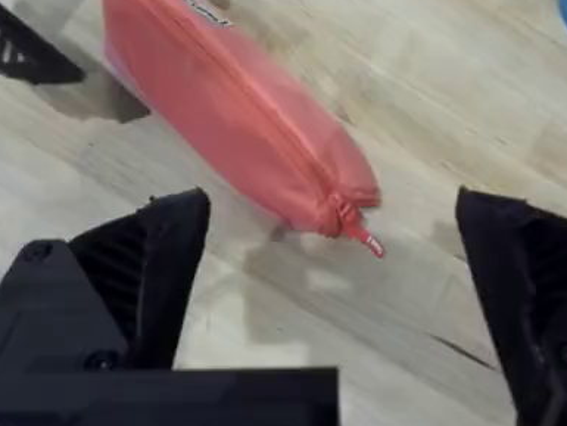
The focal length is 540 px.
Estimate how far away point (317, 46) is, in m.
0.418
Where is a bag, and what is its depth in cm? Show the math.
Pixel: (208, 78)
Opposite edges: (200, 152), (282, 67)
Size in the image = √((282 - 200)² + (152 - 67)²) = 118 px
True size ≈ 7.6 cm
Distance = focal length × true size / size in the image = 540 × 7.6 / 118 = 34.8 cm
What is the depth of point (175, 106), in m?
0.346
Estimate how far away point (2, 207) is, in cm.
38.6
